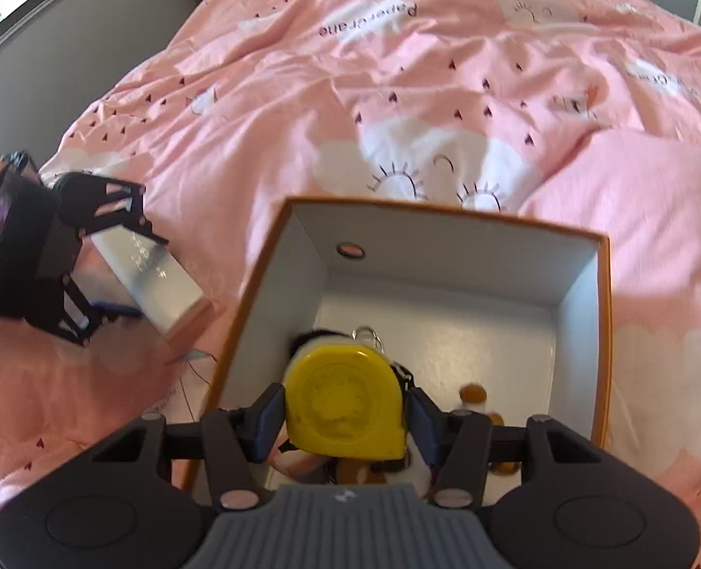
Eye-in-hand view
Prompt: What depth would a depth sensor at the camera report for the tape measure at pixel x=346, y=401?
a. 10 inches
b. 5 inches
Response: b

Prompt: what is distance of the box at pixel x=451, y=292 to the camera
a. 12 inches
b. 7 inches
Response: a

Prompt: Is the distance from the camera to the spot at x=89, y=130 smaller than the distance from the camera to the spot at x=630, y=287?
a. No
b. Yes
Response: a

